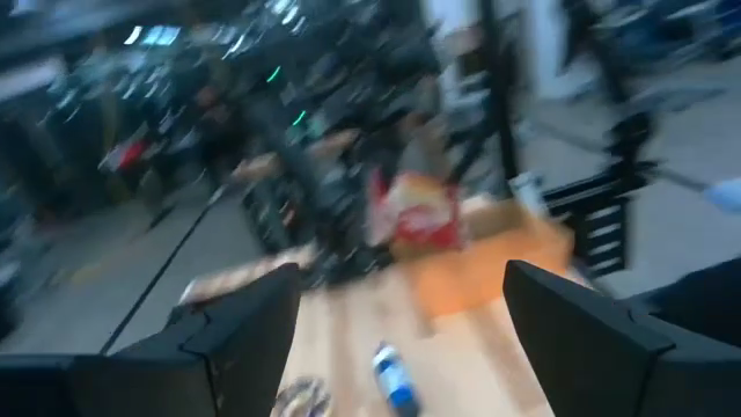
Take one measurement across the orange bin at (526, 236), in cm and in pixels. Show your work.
Actual span ~ 26.8 cm
Edges: (409, 276), (556, 222)
Apparent span = sqrt((556 - 409)**2 + (276 - 222)**2) = 157 px
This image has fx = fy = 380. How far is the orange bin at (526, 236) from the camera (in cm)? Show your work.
Distance = focal length * actual span / apparent span = 380 * 26.8 / 157 = 64.9 cm
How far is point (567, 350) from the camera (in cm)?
7.8
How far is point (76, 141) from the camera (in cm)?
428.8
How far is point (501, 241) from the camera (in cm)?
71.1
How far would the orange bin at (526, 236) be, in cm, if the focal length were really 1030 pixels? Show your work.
Distance = focal length * actual span / apparent span = 1030 * 26.8 / 157 = 175.8 cm
